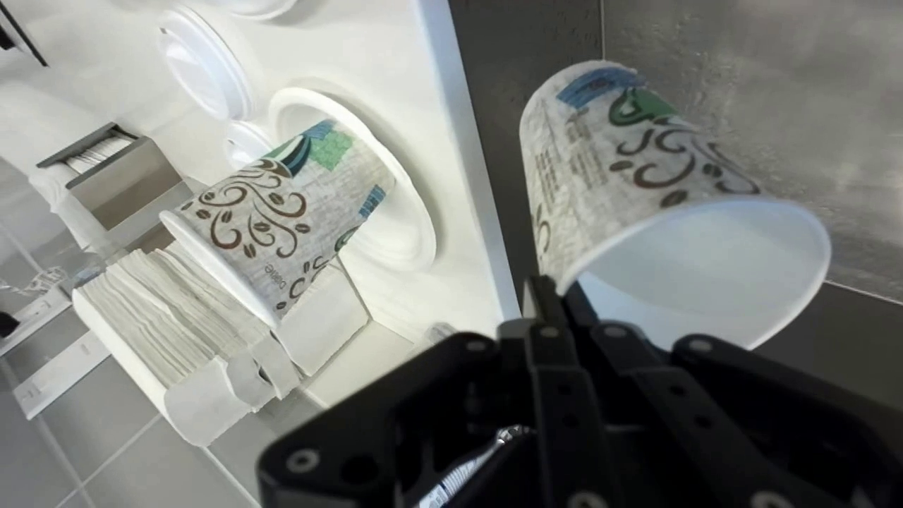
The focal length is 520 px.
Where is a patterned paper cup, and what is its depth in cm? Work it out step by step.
Position in the image: (694, 256)
Endpoints: (521, 121), (780, 328)
Span in the image = √((780 - 521)² + (328 - 121)²) = 332 px
Actual span ≈ 12.9 cm
Distance from the camera = focal length · actual span / span in the image = 520 · 12.9 / 332 = 20.2 cm
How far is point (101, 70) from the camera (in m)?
0.587
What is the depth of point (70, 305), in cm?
71.9
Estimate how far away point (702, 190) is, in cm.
14.1
